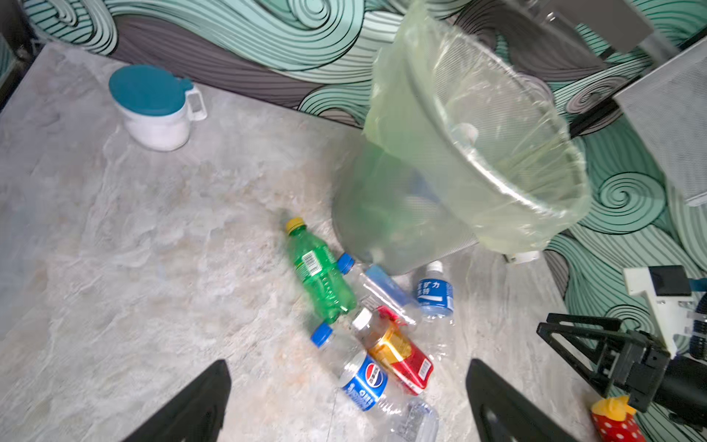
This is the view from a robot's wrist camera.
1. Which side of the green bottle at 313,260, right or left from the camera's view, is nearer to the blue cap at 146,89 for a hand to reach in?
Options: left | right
left
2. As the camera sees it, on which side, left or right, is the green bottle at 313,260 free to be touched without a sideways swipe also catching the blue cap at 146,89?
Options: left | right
right
